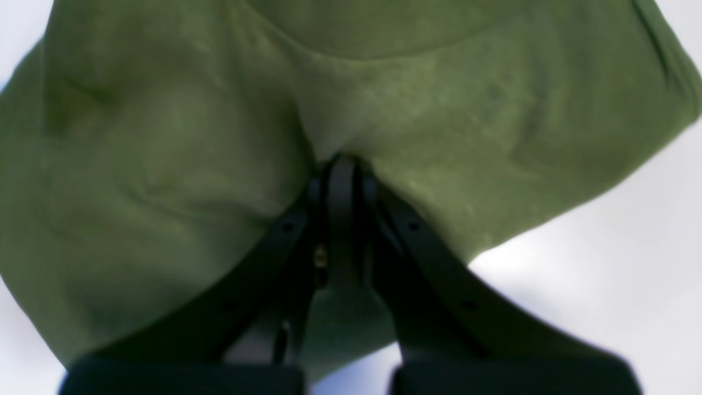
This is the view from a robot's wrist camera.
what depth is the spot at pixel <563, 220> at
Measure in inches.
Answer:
Estimated at 5in.
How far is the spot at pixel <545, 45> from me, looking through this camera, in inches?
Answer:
Approximately 4in.
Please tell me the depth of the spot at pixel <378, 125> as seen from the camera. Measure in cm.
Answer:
It's about 11cm away.
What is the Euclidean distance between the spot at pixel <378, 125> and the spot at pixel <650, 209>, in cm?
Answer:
~11cm
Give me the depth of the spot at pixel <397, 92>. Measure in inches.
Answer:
I'd say 4in.
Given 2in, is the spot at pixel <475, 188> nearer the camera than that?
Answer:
No.
